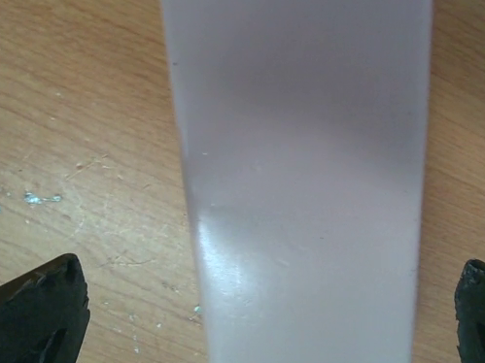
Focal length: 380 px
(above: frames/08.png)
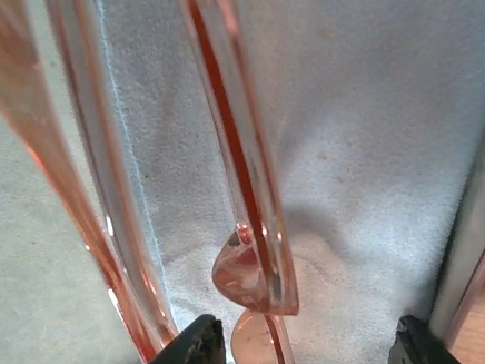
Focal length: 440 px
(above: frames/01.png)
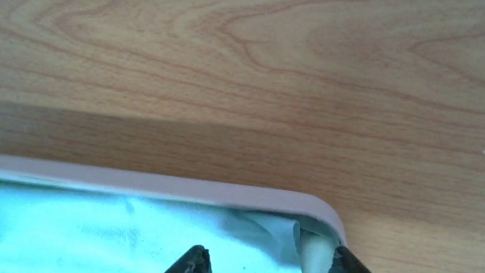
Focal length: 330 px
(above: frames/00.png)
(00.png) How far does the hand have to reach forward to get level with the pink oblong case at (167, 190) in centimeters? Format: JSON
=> {"answer_cm": 2.7}
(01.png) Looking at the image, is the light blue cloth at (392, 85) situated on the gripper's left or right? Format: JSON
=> {"answer": "right"}
